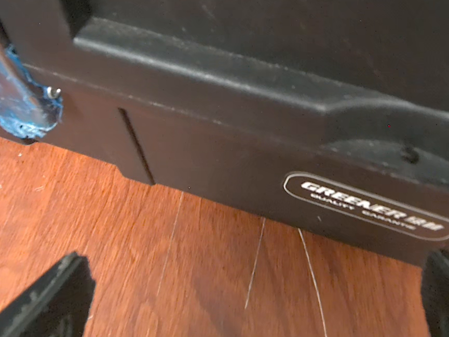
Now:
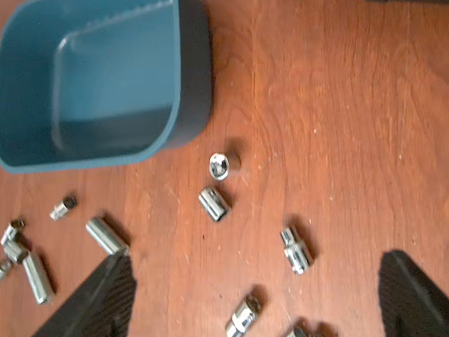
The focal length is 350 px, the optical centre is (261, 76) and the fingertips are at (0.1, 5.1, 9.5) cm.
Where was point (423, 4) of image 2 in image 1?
[203, 198]
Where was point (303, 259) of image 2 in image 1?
out of view
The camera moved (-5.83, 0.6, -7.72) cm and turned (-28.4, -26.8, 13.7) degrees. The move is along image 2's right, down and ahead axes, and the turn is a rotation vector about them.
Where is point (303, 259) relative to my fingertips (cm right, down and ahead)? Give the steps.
Match in image 1: out of view, so can't triangulate
Estimated depth ≈ 25.7 cm
Right of the camera ≈ 3.1 cm
Down from the camera ≈ 12.5 cm
From the fingertips = (right, down, depth) - fingertips = (3.1, 12.5, 25.7) - (0.1, 5.1, 9.5) = (3.0, 7.4, 16.2) cm
Is that point where the fingertips would close? no
